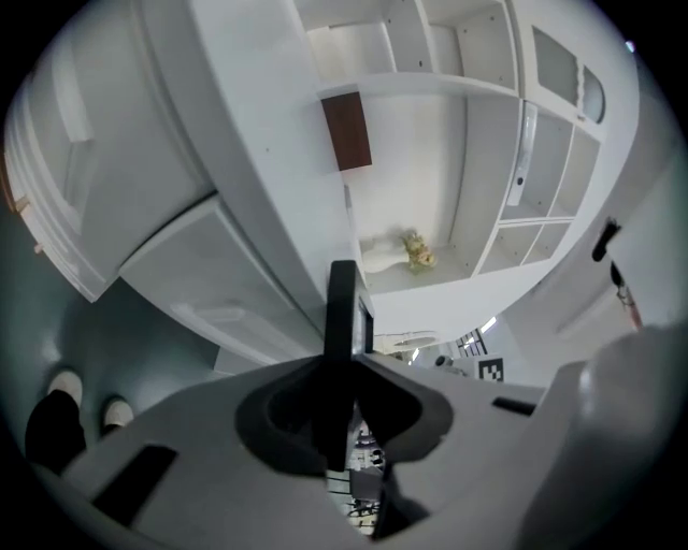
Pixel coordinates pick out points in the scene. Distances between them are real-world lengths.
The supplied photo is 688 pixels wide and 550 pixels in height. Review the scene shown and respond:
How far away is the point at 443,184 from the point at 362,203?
1.169 feet

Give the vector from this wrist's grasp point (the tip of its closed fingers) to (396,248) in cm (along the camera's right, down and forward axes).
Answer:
(22.3, -16.8, 57.7)

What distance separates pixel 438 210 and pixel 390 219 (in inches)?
9.00

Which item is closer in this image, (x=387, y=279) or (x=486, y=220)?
(x=486, y=220)

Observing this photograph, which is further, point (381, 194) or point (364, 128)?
point (381, 194)

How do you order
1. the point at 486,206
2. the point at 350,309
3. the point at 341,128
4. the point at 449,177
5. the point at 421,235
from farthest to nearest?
the point at 421,235 > the point at 449,177 > the point at 486,206 > the point at 341,128 > the point at 350,309

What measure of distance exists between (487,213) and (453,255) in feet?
1.036

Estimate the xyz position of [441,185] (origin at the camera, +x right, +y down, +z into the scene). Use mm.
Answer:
(410, -376, 570)

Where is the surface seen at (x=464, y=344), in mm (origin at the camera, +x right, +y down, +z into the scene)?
(3339, 1915, 3652)

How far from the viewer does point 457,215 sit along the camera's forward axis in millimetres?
653

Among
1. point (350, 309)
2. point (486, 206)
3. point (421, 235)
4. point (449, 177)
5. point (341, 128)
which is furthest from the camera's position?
point (421, 235)

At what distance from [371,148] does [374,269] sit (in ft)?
1.562

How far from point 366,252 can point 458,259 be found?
47.7cm

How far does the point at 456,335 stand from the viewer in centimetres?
198.7

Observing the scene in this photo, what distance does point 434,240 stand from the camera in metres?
0.778

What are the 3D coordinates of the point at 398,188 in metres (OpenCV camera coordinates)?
(0.222, -0.350, 0.592)

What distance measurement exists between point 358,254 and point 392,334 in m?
1.415

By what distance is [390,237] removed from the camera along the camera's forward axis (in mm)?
772

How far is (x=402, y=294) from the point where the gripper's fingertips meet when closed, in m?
0.659

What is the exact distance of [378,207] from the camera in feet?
2.153

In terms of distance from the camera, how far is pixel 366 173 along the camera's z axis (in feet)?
1.793

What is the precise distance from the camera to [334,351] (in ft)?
0.310

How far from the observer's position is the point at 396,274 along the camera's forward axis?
2.437 ft

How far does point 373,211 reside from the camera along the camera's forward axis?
666 mm
